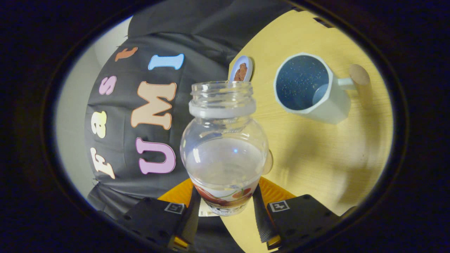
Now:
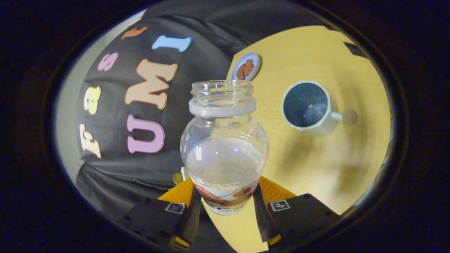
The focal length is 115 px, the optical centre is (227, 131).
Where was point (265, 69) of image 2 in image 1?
[258, 68]
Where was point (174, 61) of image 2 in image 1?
[173, 80]
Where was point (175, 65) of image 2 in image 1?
[174, 84]
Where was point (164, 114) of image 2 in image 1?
[171, 135]
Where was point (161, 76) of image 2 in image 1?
[163, 96]
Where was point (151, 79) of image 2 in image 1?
[153, 101]
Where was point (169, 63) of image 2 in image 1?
[167, 83]
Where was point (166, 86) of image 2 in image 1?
[169, 106]
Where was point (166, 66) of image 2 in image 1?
[165, 86]
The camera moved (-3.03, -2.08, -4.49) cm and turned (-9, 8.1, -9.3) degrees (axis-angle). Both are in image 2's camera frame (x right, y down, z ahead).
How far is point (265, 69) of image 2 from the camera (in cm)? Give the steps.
Match in image 1: (258, 68)
Lens distortion: too large to triangulate
Depth by eye: about 35.7 cm
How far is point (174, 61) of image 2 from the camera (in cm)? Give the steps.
Match in image 1: (173, 80)
Lens distortion: too large to triangulate
Depth by eye: about 56.2 cm
